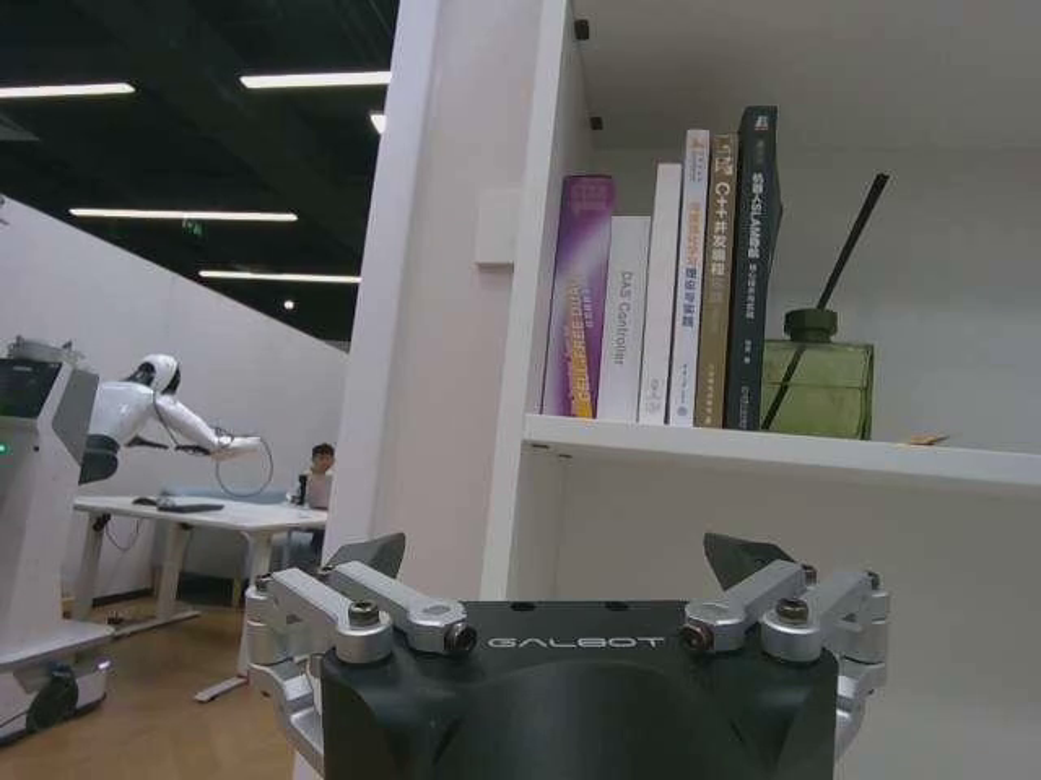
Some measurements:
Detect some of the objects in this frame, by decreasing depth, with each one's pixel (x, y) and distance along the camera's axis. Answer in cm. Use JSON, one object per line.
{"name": "white desk", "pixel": [259, 524], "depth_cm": 287.4}
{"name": "black stick", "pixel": [880, 181], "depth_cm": 53.7}
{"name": "purple book", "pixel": [588, 202], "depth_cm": 50.5}
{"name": "green glass bottle", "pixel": [830, 384], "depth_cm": 50.3}
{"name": "white book", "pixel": [625, 303], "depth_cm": 48.8}
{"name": "white book", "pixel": [664, 239], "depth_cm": 48.3}
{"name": "white book", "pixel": [688, 285], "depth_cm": 47.5}
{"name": "black book", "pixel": [758, 213], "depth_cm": 47.2}
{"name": "brown book", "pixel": [709, 403], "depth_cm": 46.0}

